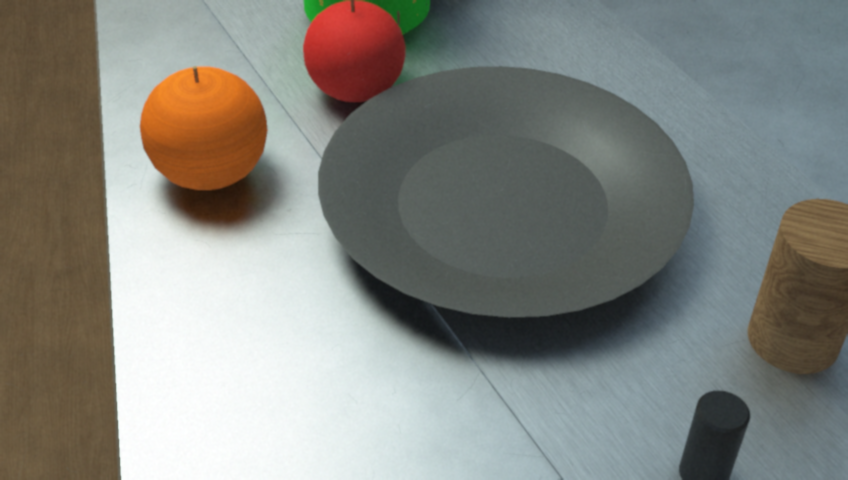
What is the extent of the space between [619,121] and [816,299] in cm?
19.9

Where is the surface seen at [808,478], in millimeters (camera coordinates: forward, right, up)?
(554, 183, -114)

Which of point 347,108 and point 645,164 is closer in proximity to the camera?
point 645,164

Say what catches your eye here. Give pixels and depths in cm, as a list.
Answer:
- cylinder [714, 437]: 51.7 cm

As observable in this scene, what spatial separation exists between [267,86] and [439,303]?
9.58 inches

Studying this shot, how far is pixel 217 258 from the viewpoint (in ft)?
2.157

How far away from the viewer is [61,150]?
6.663 ft

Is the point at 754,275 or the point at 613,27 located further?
the point at 613,27

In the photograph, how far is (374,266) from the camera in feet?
2.036

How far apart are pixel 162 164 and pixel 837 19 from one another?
1.616 feet

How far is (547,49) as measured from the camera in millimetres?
802

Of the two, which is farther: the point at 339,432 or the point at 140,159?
the point at 140,159

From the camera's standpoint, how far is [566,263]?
649 millimetres

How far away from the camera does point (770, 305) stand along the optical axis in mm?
585

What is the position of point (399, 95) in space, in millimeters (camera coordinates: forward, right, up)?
(729, -15, 91)

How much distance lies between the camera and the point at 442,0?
0.844 m

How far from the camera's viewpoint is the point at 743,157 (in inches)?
28.45

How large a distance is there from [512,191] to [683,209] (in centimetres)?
10.1
